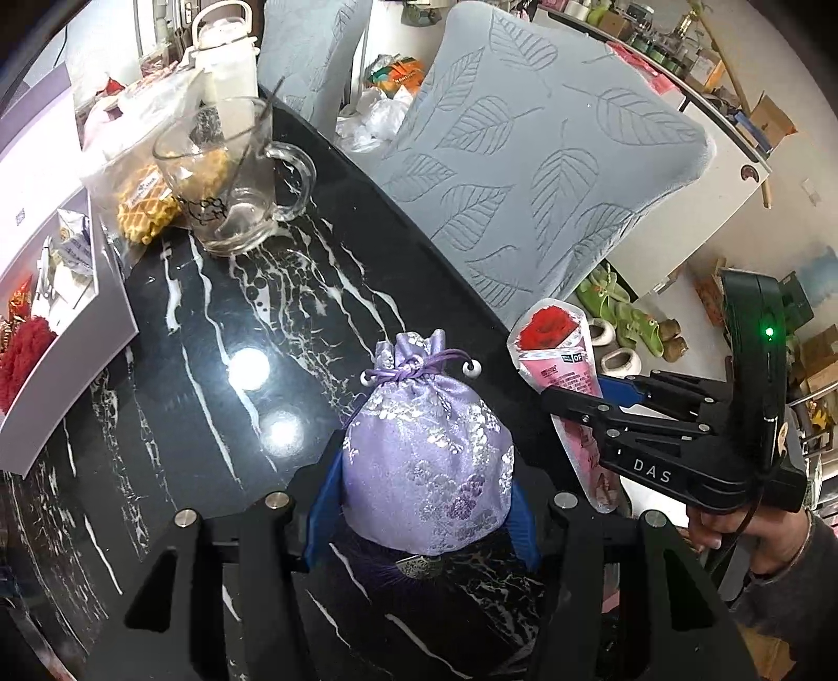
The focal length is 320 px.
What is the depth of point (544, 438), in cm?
21.0
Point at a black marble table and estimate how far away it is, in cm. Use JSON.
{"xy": [220, 325], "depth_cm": 20.0}
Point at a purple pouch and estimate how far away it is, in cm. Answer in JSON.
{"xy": [429, 461], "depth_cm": 8.7}
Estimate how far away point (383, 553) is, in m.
0.16
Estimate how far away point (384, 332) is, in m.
0.22
